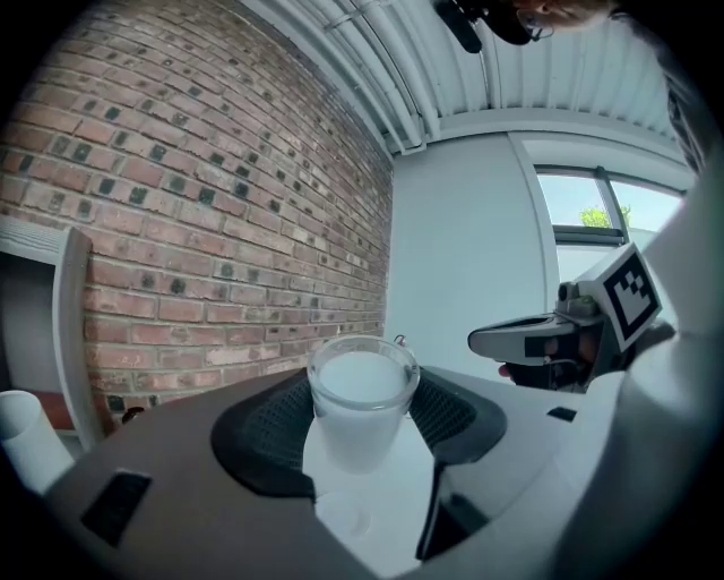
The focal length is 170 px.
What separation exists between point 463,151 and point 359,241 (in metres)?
1.232

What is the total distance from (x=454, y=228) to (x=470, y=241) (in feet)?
0.482

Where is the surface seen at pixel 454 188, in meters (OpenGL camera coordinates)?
(0.694, 0.744, -1.085)

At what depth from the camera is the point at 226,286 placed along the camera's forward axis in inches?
15.07

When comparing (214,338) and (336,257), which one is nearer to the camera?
(214,338)

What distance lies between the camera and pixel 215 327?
0.356 metres

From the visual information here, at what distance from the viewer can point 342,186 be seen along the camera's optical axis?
772 millimetres

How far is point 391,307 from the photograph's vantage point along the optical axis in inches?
48.21

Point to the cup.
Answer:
(362, 398)

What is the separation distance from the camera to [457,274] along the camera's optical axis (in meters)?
1.024

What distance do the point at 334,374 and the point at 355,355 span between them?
1.8cm

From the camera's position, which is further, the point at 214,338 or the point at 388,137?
the point at 388,137

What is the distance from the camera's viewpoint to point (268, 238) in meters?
0.482

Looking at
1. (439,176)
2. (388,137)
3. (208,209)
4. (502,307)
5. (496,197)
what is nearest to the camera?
(208,209)

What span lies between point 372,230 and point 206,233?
87.7 cm

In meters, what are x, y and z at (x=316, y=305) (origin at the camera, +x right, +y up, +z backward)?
(-0.179, -0.069, -0.664)

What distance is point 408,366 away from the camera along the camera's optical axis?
8.7cm

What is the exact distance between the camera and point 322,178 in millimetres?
657
